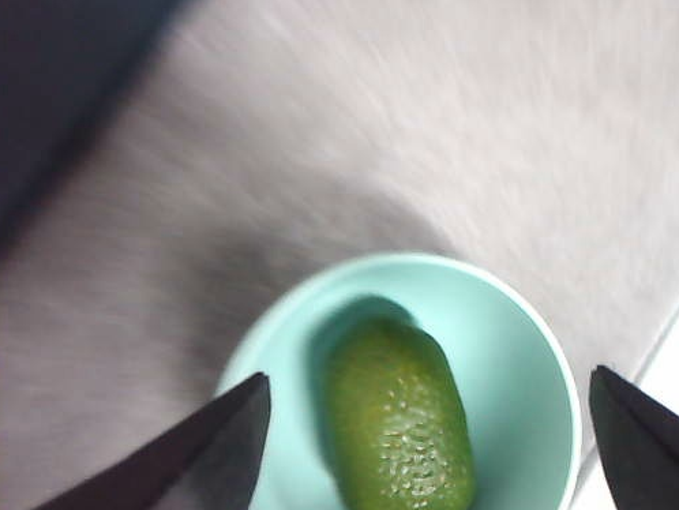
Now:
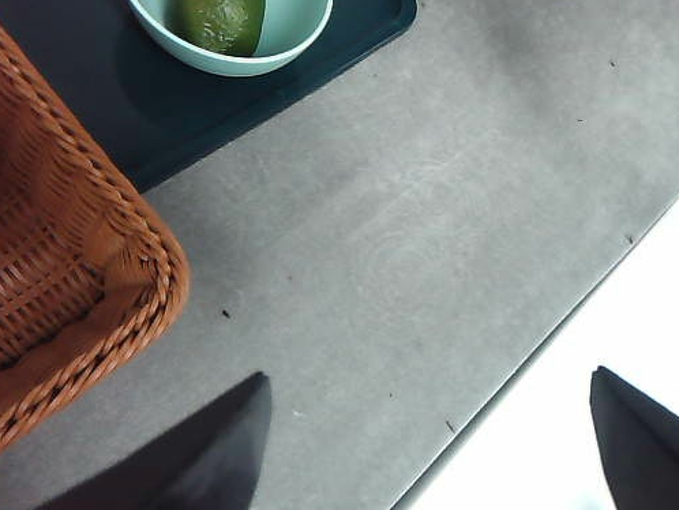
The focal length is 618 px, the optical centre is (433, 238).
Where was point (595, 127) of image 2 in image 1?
[649, 6]
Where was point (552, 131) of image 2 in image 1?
[570, 42]
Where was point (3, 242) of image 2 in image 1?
out of view
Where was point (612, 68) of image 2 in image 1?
out of view
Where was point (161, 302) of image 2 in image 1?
out of view
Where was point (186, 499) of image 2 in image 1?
on the gripper
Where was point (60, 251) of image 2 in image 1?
out of view
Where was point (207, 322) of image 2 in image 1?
out of view
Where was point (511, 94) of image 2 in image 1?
out of view
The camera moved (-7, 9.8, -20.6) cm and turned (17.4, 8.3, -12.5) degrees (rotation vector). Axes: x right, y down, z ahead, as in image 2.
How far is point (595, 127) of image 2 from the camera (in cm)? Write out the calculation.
In image 1: (649, 6)
Lens distortion: small
With the camera's turn undone = (649, 6) rotated by (-17.4, -8.3, 12.5) degrees = (565, 245)
Shift in y = 245 − 127 = 118 px
Pixels from centre = 245 − 238 = 7 px
Depth = (focal length × move down − pixels from centre × move ahead) / shift = (618 × 9.8 − 7 × (-20.6)) / 118 = (6056.4 − (-144.2)) / 118 = 6200.6 / 118 = 52.5 cm
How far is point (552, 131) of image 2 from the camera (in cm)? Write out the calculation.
In image 1: (570, 42)
Lens distortion: small
With the camera's turn undone = (570, 42) rotated by (-17.4, -8.3, 12.5) degrees = (491, 259)
Shift in y = 259 − 131 = 128 px
Pixels from centre = 259 − 238 = 21 px
Depth = (focal length × move down − pixels from centre × move ahead) / shift = (618 × 9.8 − 21 × (-20.6)) / 128 = (6056.4 − (-432.6)) / 128 = 6489 / 128 = 50.7 cm
